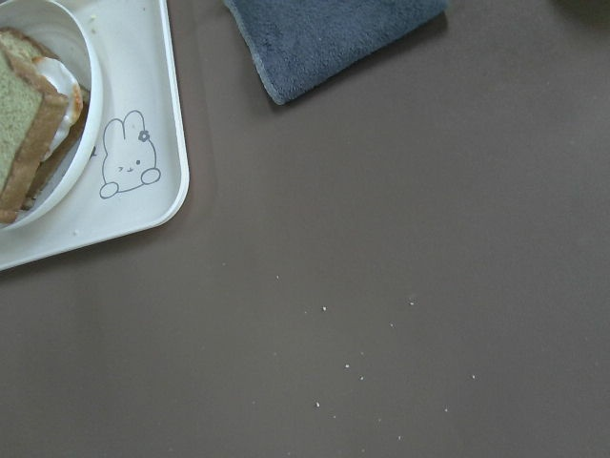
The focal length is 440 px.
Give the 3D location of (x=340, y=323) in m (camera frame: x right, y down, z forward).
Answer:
(0.022, 0.060, 0.275)

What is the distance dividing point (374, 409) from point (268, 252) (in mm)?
118

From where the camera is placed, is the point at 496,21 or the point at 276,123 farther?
the point at 276,123

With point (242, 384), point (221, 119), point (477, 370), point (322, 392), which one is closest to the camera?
point (477, 370)

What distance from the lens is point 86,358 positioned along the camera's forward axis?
345 mm

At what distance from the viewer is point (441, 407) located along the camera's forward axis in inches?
9.79

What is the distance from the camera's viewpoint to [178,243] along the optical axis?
325 mm

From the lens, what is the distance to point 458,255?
254 mm

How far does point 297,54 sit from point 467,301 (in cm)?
18.8

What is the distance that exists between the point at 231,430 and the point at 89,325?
0.475 feet

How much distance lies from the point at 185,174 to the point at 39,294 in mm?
177

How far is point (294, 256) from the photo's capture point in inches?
11.47

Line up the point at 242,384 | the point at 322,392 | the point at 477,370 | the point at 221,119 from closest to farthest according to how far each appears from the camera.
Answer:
1. the point at 477,370
2. the point at 322,392
3. the point at 242,384
4. the point at 221,119

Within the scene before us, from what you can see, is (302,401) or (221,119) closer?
(302,401)

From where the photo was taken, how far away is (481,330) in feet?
0.805

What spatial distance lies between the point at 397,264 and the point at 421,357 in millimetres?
55

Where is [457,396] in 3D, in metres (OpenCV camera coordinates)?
(0.085, 0.094, 0.246)

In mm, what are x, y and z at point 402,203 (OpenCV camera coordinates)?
(59, -15, 269)

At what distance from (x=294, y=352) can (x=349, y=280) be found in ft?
0.195

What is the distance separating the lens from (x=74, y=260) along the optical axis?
0.361 m

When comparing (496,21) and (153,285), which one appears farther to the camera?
(153,285)

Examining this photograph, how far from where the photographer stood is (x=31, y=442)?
356 millimetres

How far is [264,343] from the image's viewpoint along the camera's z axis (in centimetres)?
29.2
